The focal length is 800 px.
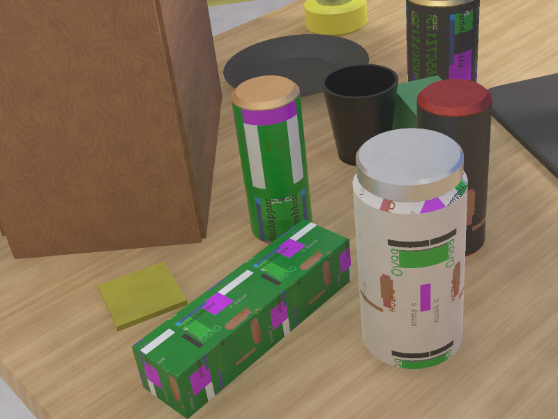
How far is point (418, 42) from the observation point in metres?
0.817

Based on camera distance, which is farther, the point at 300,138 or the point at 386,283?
the point at 300,138

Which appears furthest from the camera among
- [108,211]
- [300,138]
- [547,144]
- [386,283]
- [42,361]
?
[547,144]

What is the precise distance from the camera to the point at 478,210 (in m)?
0.607

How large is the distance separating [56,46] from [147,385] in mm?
252

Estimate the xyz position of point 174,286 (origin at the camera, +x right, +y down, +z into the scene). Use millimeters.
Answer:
(-83, 61, 632)

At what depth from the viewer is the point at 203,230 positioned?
2.244 feet

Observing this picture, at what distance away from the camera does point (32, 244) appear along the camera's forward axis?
68.4 centimetres

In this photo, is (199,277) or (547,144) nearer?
(199,277)

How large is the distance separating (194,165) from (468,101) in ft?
0.751

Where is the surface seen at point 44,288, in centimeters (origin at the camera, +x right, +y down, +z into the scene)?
(-19.3, 6.4, 65.6)

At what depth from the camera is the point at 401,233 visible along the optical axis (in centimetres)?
47.0

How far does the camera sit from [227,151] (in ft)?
2.645

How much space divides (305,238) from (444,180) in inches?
6.72

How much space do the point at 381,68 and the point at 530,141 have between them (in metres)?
0.154

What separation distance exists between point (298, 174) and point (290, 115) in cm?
5.4

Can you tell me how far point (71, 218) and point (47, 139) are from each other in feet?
0.252

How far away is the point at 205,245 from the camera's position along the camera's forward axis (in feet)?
2.233

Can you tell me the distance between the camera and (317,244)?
598 millimetres

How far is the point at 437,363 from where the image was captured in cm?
53.3

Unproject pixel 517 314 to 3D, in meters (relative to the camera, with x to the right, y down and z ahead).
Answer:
(0.171, 0.075, 0.573)

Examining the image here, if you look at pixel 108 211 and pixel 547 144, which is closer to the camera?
pixel 108 211

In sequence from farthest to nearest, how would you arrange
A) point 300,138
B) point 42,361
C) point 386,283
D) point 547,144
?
point 547,144 > point 300,138 > point 42,361 > point 386,283
